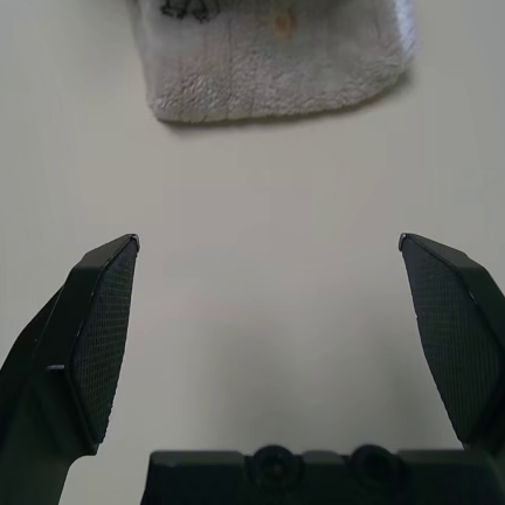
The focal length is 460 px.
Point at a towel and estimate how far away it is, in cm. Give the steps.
Pixel: (251, 30)
Edge pixels: (135, 33), (414, 33)
Span in the image = 414 - 135 = 279 px
Physical span ~ 16.3 cm
Distance = focal length * physical span / span in the image = 460 * 16.3 / 279 = 26.9 cm
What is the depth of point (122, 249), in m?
0.12
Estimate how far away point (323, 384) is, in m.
0.24
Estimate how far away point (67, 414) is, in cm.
8.5
